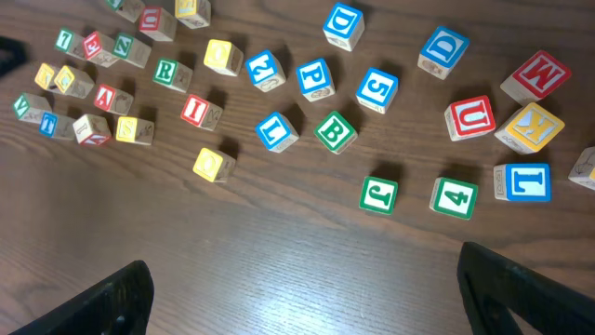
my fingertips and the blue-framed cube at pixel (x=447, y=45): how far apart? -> Around 25.9 cm
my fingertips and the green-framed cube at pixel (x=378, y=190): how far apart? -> Around 19.7 cm
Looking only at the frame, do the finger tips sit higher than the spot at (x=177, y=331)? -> Yes
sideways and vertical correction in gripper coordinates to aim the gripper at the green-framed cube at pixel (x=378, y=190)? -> Right 7.6 cm / down 6.3 cm
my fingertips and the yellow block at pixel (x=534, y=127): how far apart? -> Around 25.2 cm
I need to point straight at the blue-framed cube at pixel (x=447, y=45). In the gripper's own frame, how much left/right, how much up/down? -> Right 13.4 cm / up 5.8 cm
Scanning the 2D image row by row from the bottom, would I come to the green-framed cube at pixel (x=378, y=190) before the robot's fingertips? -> No
